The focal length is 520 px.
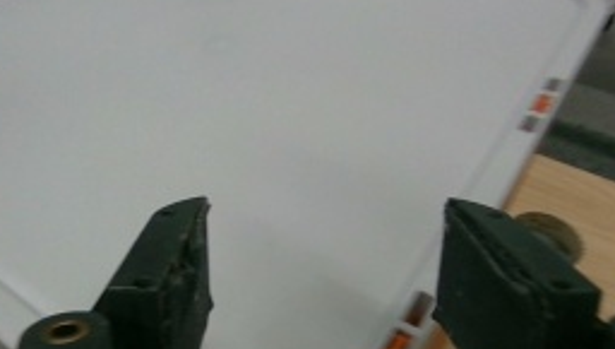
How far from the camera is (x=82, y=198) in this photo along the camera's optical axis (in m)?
0.146

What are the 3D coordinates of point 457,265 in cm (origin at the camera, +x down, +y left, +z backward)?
(1.6, -2.5, -8.9)

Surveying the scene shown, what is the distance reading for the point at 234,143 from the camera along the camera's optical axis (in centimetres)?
16.5

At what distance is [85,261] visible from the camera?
130mm

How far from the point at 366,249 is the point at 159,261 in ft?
0.238

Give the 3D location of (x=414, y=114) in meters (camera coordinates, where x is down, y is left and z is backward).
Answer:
(-0.020, -0.035, -0.177)

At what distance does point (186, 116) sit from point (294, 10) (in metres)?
0.081

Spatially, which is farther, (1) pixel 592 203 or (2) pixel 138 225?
(1) pixel 592 203

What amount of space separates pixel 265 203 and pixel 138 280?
79mm

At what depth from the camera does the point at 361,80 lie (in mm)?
191

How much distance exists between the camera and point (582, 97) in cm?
152.7

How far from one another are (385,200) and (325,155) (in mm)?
25

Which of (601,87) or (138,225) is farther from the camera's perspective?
(601,87)

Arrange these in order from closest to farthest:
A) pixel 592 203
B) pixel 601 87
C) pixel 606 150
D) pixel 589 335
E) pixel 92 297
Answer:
pixel 589 335
pixel 92 297
pixel 592 203
pixel 606 150
pixel 601 87

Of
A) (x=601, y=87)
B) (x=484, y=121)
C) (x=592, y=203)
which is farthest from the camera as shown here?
(x=601, y=87)

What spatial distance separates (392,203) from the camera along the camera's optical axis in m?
0.147

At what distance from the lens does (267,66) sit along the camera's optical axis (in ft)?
0.647

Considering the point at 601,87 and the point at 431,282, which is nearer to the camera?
the point at 431,282

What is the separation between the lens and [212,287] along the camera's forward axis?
126mm

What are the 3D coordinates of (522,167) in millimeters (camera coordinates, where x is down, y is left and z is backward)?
(-2, -64, -159)

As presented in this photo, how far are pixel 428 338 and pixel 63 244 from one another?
0.095 metres

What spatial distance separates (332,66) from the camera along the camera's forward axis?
0.197 m

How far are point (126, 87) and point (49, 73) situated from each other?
3.3cm
